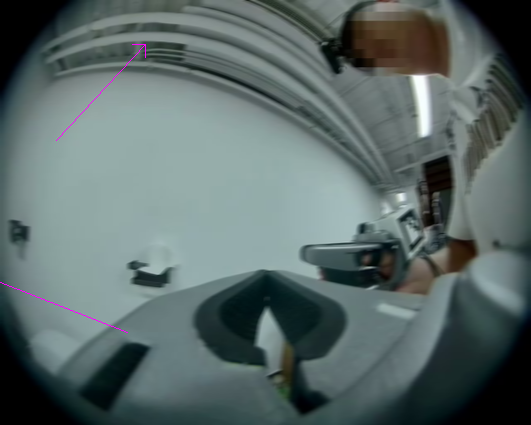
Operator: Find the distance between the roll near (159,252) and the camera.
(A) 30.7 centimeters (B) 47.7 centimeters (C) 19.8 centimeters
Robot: B
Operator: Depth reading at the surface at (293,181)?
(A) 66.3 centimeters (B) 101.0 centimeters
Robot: B
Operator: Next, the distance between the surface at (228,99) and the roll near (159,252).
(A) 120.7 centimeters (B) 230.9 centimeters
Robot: A
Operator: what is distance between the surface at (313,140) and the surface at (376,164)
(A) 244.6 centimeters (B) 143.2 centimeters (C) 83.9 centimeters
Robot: B
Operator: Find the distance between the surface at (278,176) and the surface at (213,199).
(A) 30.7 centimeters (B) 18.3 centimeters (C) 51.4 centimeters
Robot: C
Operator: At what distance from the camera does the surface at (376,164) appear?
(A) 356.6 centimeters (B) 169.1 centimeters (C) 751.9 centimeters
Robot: B
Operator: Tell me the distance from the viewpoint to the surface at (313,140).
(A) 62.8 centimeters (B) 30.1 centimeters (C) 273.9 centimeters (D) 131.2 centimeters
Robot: D
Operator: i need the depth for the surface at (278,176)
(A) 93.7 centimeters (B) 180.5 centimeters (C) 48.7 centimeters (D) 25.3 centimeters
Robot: A
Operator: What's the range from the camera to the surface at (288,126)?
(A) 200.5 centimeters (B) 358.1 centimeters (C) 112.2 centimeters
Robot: C
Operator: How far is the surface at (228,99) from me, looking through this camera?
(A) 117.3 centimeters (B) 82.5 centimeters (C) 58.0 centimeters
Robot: B
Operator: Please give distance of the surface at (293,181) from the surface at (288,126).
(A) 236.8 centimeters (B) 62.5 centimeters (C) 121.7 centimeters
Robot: B
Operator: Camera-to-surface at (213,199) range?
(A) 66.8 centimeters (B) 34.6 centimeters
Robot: A
